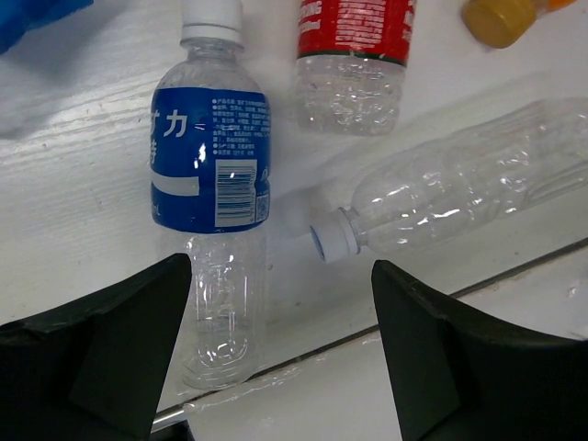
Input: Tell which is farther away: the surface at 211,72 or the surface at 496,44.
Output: surface at 496,44
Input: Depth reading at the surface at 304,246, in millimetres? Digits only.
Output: 265
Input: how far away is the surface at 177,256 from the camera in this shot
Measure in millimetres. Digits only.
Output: 139
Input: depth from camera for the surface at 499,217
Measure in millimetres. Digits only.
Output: 306
